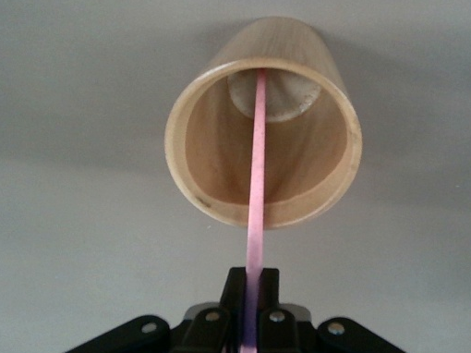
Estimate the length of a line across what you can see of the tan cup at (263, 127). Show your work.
Real span: about 7.8 cm
Edge pixels: (205, 68), (336, 200)
Span in the image = sqrt((336 - 205)^2 + (200 - 68)^2) = 186 px
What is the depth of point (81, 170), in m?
0.307
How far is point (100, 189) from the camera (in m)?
0.316
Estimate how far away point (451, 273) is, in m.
0.345
